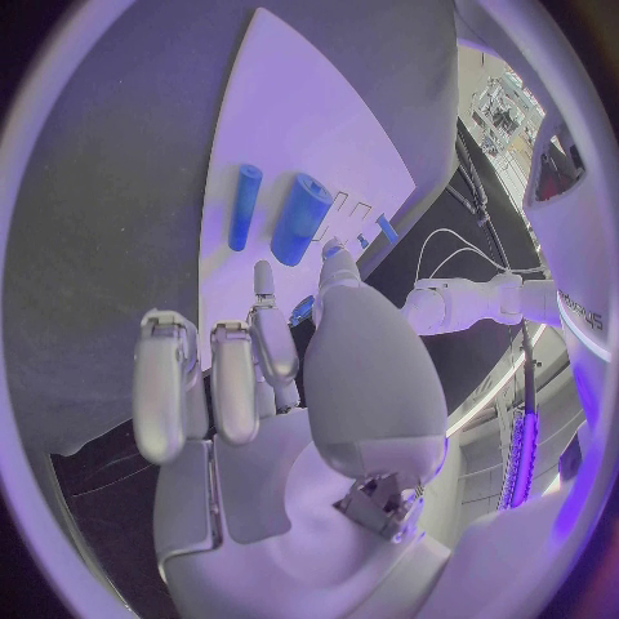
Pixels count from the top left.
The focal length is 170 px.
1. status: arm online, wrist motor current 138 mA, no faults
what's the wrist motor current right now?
the wrist motor current is 138 mA.
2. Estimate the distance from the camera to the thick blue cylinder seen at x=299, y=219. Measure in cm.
12.7 cm
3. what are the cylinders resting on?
a pale, flat board
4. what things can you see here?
i can see a robot hand, another robot arm, some blue cylinders and small blue parts on a pale board, and a few cables.
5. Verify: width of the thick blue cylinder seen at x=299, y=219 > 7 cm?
No
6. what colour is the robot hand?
the robot hand is white and grey.
